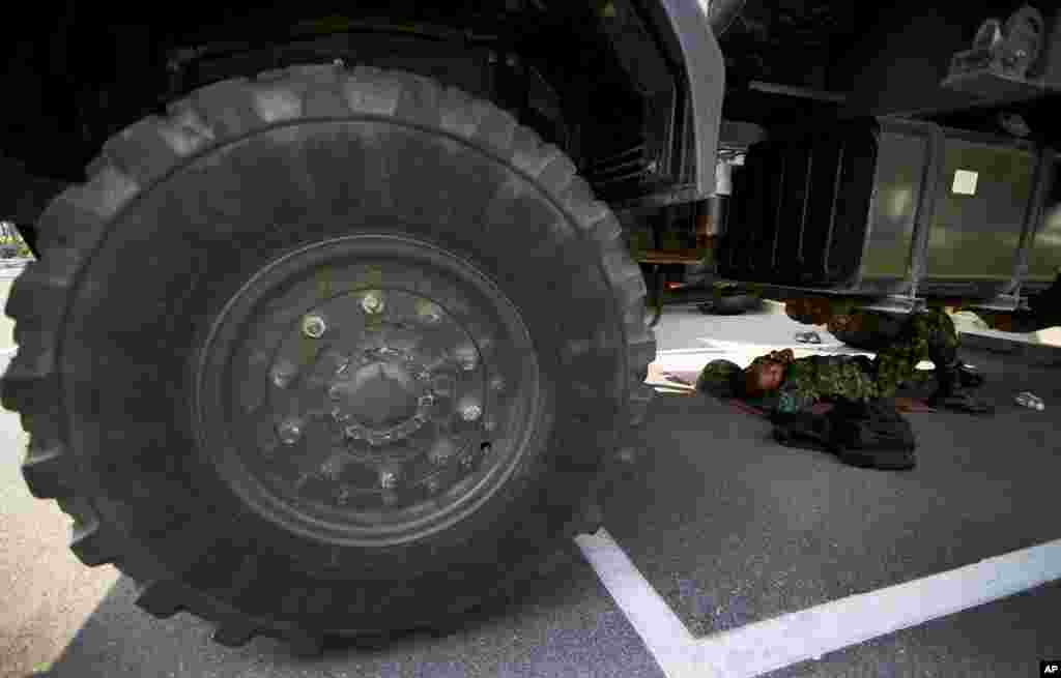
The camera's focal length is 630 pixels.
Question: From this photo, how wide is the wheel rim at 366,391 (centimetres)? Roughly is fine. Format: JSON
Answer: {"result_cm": 53}

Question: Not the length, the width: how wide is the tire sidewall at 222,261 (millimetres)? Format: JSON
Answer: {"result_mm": 893}

